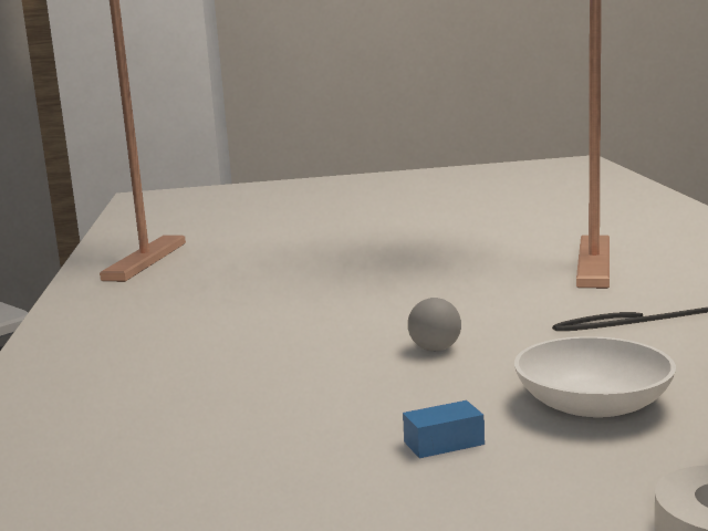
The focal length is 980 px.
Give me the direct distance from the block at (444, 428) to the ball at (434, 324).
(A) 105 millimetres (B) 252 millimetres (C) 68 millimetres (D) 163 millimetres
D
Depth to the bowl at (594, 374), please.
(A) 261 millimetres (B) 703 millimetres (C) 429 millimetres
B
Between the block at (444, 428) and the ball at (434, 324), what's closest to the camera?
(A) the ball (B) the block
B
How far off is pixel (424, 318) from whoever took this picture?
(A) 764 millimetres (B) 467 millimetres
A
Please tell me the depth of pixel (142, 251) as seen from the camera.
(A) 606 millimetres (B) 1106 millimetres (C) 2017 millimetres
B
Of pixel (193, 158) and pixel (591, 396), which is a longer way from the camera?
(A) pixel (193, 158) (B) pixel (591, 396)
A
